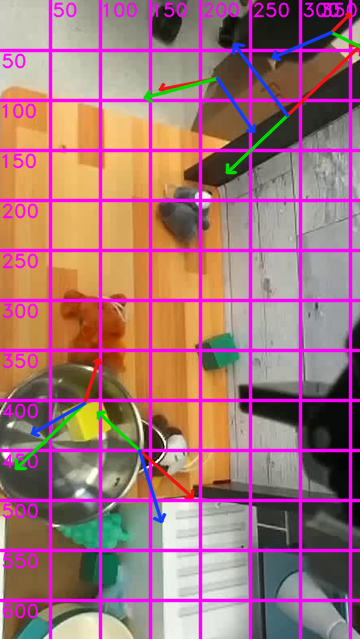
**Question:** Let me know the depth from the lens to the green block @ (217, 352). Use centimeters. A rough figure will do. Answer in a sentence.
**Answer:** Measured from the camera, the green block @ (217, 352) is 64 cm away.

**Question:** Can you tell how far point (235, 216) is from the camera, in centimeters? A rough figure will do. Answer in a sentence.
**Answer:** In this image, the depth of point (235, 216) is roughly 67 cm.

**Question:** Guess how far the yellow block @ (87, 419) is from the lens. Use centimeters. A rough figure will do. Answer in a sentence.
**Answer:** The distance between the lens and the yellow block @ (87, 419) is 54 cm.

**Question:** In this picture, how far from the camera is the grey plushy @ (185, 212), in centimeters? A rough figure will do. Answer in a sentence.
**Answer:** Seen from the camera, the grey plushy @ (185, 212) lies at a depth of 63 cm.

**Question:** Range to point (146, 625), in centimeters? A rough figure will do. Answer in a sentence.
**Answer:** The depth of point (146, 625) is 60 cm.

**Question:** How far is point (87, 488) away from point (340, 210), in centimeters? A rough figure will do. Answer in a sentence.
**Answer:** Taking depth into account, point (87, 488) and point (340, 210) are 34 cm apart.

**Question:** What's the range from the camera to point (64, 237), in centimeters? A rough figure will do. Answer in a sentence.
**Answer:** Point (64, 237) appears at a camera distance of 58 cm.

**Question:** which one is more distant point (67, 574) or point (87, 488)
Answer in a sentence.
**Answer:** Of point (67, 574) and point (87, 488), the camera is farther from point (67, 574).

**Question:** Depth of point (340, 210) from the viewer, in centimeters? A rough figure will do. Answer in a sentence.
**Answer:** The range from the camera to point (340, 210) is 54 cm.

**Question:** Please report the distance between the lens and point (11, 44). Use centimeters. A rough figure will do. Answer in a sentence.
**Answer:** Point (11, 44) appears at a camera distance of 119 cm.

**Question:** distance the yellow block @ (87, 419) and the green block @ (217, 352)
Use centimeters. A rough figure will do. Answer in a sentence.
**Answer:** The straight-line distance between the yellow block @ (87, 419) and the green block @ (217, 352) is 17 cm.

